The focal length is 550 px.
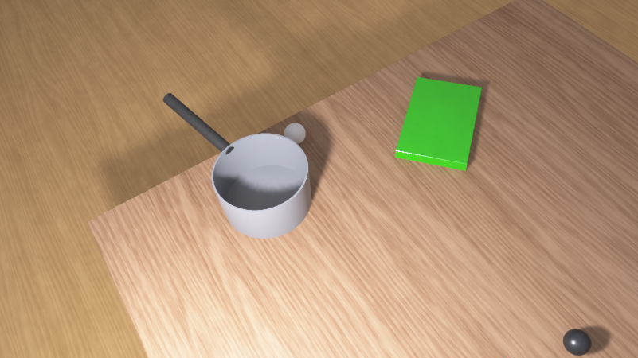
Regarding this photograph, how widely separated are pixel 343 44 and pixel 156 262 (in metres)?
1.435

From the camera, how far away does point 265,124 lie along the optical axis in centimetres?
196.1

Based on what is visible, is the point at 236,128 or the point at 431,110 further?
the point at 236,128

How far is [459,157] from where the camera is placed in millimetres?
1034

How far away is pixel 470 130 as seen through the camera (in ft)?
3.511

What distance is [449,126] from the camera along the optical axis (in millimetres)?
1079

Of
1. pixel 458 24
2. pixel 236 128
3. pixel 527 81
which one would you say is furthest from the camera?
pixel 458 24

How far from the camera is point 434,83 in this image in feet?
3.768

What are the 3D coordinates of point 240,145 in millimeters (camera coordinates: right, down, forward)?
(-145, -61, 1012)

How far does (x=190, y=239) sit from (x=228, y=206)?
0.124 m

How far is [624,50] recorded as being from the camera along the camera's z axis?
2.045 metres

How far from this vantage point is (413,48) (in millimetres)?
2132

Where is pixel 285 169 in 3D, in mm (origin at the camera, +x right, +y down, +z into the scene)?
(-65, -18, 1069)

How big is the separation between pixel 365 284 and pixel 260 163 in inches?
12.58

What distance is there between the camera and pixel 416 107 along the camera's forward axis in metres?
1.115

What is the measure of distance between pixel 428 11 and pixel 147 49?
115.5 cm

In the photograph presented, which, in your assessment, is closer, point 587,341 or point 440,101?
point 587,341
